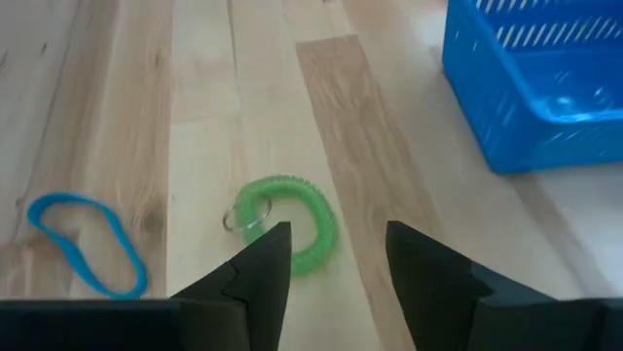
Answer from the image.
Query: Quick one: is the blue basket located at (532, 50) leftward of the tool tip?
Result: No.
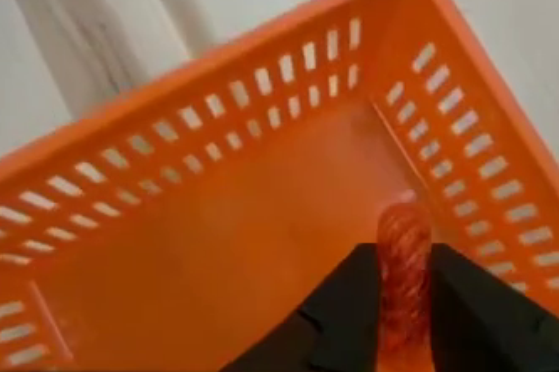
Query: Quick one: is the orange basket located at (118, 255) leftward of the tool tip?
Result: Yes.
